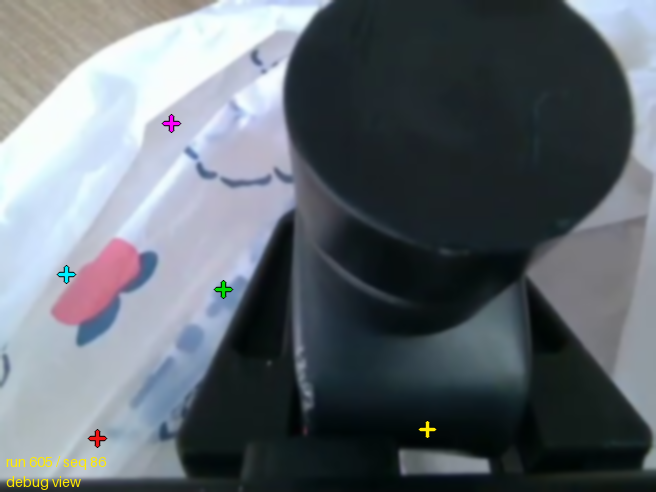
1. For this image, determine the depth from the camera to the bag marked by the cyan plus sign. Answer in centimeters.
12.1 centimeters
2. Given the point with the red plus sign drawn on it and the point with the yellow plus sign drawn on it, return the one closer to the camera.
the point with the yellow plus sign drawn on it
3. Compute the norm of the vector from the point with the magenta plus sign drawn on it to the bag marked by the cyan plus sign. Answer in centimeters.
5.0 centimeters
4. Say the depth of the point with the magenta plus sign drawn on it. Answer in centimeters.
12.2 centimeters
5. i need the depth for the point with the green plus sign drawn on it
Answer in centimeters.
14.4 centimeters
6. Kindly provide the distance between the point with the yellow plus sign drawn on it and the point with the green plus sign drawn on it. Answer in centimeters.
9.1 centimeters
